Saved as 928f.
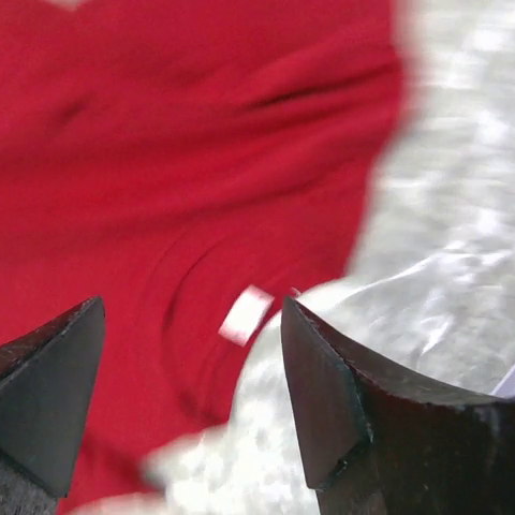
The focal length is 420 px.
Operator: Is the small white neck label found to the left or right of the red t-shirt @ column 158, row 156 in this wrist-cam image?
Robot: right
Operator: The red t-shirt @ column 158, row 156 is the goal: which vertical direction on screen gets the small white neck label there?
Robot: up
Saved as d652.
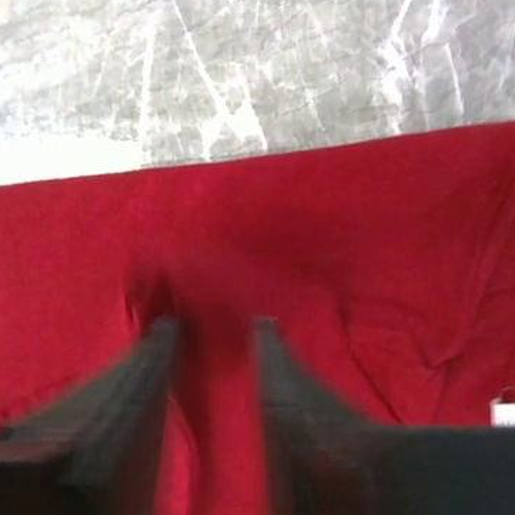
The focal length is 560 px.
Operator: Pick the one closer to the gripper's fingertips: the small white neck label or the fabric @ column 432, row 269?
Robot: the fabric
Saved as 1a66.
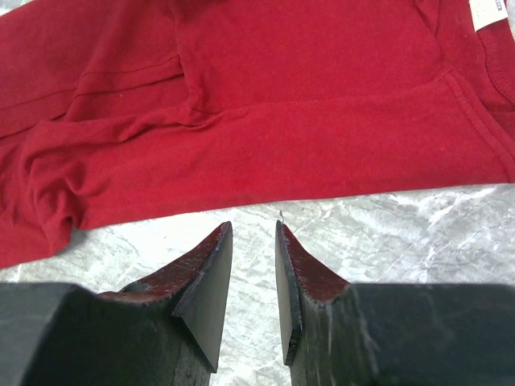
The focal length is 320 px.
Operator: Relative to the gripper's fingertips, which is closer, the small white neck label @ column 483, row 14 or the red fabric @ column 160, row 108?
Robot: the red fabric
